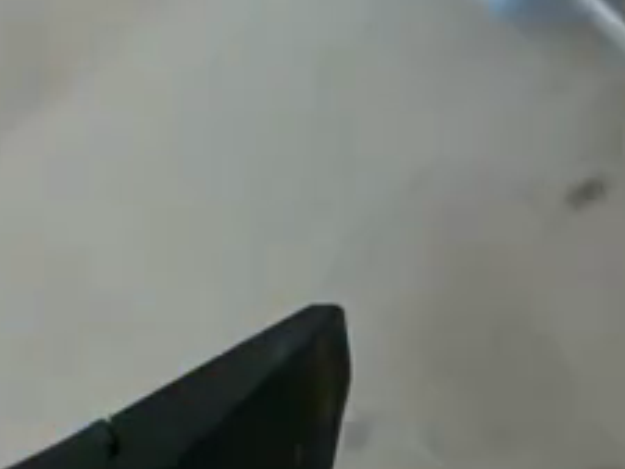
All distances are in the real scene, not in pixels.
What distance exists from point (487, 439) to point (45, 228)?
0.240 feet

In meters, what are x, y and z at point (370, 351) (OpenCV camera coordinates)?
(0.008, 0.016, 0.128)

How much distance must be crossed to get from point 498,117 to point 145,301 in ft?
0.20

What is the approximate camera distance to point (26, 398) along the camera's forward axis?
0.15 meters

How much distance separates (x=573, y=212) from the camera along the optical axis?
0.11 m

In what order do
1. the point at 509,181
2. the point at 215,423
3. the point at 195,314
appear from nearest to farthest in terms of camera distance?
the point at 215,423 < the point at 509,181 < the point at 195,314

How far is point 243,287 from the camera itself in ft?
0.44

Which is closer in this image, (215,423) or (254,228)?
(215,423)

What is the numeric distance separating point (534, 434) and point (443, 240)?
2.9 cm

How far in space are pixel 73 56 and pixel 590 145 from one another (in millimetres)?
77

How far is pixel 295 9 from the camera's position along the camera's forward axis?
126 millimetres

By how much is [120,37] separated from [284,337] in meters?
0.06

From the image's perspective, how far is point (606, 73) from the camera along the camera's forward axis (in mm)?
109

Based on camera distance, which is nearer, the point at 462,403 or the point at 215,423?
the point at 215,423

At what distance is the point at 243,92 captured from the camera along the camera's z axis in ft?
0.43

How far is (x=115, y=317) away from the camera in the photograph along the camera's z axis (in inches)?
5.70

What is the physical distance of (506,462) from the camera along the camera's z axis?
12.2cm

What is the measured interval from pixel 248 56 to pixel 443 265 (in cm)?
4.0

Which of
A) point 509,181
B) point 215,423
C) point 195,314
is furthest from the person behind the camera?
point 195,314

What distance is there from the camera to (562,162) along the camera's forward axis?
11.3 cm

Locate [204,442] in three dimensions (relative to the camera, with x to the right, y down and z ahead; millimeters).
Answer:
(-8, 16, 77)

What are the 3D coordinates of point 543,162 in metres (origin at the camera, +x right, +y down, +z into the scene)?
(0.030, -0.009, 0.114)
